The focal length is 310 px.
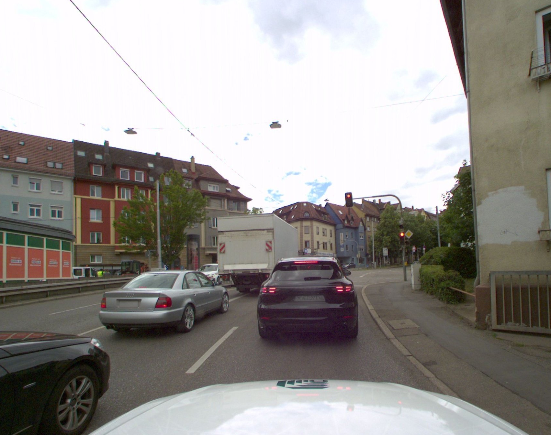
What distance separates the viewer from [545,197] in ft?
18.1

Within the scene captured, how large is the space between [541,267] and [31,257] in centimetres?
2071

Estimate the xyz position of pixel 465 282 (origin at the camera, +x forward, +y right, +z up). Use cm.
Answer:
(857, 554, -185)

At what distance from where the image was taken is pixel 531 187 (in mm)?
5683

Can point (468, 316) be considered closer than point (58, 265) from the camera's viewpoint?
Yes

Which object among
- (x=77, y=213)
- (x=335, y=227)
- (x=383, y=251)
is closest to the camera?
(x=77, y=213)

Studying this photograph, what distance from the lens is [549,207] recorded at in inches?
216

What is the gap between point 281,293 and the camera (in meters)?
5.58

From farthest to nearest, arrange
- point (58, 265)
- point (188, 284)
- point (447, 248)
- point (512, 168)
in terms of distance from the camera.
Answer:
point (58, 265), point (447, 248), point (188, 284), point (512, 168)

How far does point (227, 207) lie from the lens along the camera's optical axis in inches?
2274

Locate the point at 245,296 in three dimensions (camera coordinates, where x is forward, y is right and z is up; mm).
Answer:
(13621, -1298, -3447)

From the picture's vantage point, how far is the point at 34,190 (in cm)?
4396

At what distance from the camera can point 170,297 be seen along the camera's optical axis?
6477 millimetres

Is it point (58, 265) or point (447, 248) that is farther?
point (58, 265)

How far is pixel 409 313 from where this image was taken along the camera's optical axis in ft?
24.3

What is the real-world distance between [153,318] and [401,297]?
797 centimetres

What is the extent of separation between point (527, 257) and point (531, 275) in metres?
0.34

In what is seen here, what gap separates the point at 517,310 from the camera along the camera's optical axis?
5.37 meters

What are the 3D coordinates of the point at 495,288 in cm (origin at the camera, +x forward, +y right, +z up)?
(565, 427, -136)

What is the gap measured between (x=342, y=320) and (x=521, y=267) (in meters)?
3.58

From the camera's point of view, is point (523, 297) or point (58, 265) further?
point (58, 265)

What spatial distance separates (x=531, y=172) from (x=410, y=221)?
67.2 meters

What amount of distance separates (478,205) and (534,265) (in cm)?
151
